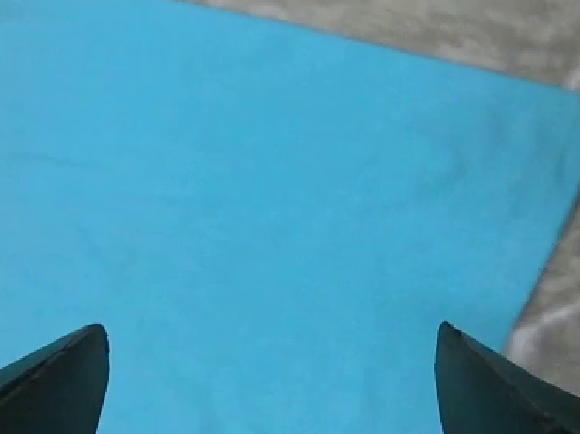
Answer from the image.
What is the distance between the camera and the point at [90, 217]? I'd estimate 356 millimetres.
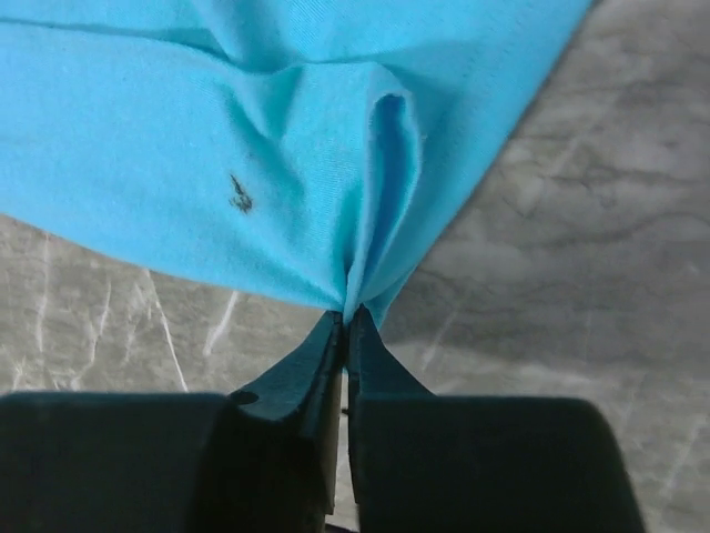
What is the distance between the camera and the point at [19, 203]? I'd estimate 162 millimetres.
